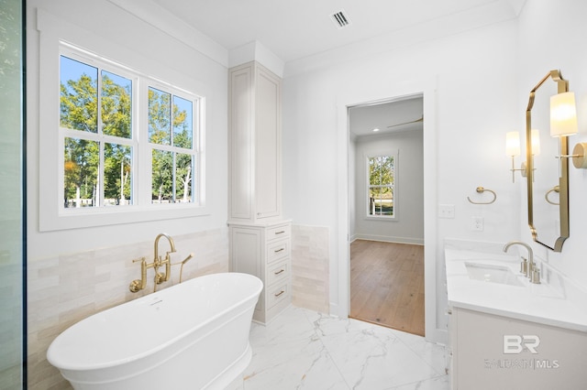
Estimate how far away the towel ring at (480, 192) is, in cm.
204.5
